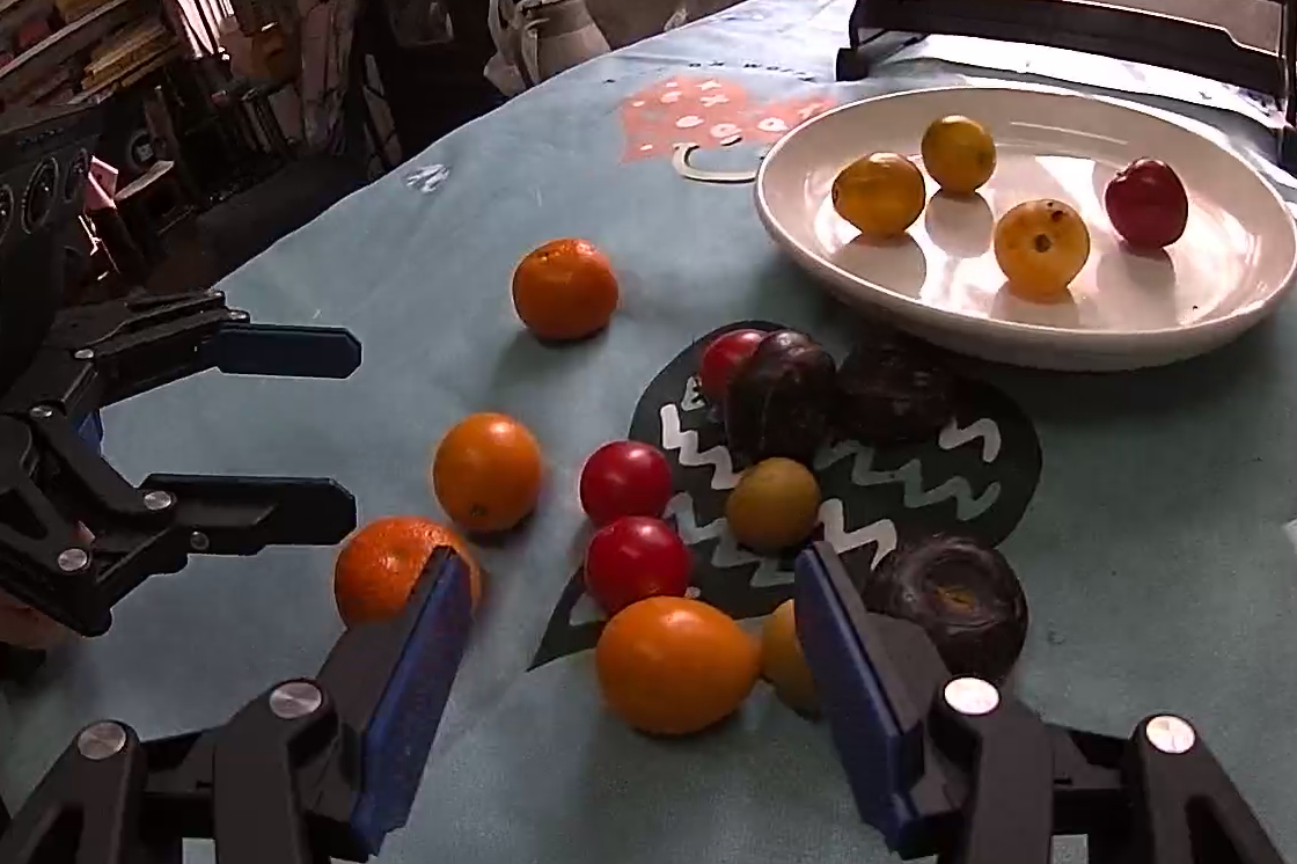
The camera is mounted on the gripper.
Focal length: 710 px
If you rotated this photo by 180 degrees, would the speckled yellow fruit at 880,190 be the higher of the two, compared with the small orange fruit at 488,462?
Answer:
No
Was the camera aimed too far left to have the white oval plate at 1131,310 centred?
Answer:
Yes
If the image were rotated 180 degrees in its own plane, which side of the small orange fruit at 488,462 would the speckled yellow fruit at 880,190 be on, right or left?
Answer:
Left
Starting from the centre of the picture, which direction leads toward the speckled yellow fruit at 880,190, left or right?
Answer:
Right
